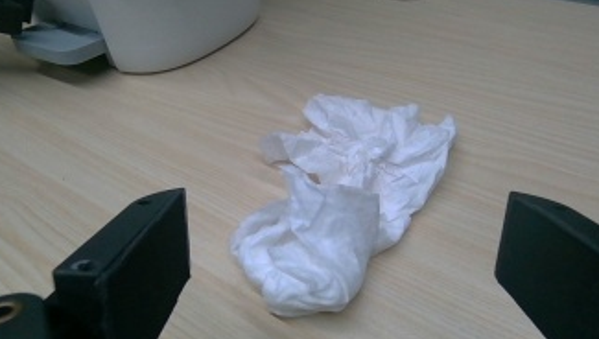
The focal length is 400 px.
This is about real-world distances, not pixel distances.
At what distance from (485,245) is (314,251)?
9.0cm

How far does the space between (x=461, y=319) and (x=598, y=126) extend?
0.194 meters

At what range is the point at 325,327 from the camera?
161 millimetres

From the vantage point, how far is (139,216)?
0.269 ft

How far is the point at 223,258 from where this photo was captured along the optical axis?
0.186m

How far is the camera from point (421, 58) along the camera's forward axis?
344 mm

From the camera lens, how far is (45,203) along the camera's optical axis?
0.213m

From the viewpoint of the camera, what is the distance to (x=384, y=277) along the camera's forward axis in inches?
7.03

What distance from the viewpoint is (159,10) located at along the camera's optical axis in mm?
288

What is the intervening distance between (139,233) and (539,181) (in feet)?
0.744

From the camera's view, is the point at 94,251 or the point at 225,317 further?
the point at 225,317

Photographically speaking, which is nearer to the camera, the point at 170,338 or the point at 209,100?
the point at 170,338

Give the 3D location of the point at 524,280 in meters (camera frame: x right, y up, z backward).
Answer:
(0.051, -0.025, -0.089)

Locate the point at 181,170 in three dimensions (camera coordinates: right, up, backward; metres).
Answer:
(-0.068, -0.001, -0.234)

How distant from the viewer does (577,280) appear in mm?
74

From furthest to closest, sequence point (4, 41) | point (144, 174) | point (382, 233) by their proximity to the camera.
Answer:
point (4, 41)
point (144, 174)
point (382, 233)

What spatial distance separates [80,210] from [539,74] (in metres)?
0.343
